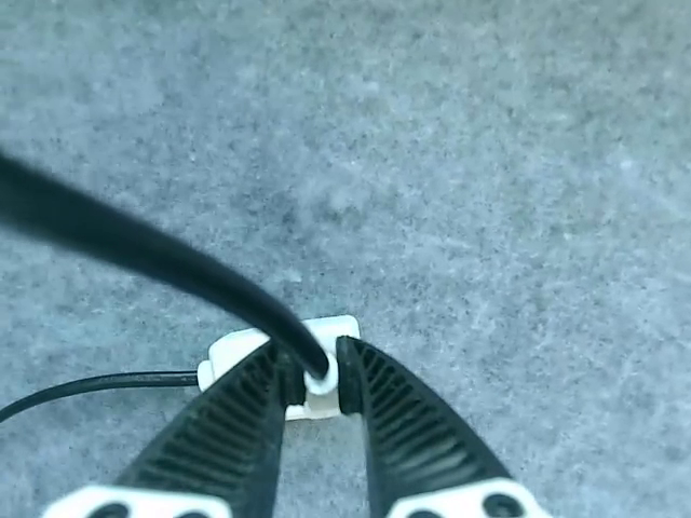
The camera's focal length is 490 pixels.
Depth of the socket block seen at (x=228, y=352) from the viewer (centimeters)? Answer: 16.1 cm
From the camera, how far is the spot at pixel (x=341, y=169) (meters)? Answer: 0.171 m
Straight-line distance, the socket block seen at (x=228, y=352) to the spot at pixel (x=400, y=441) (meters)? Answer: 0.087 m
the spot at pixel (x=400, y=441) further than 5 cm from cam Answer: yes
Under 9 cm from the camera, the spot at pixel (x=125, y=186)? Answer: no
